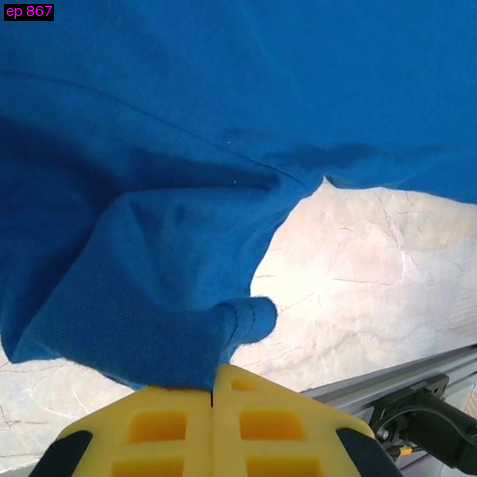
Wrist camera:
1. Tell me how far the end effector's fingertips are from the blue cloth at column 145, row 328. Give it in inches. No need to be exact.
1
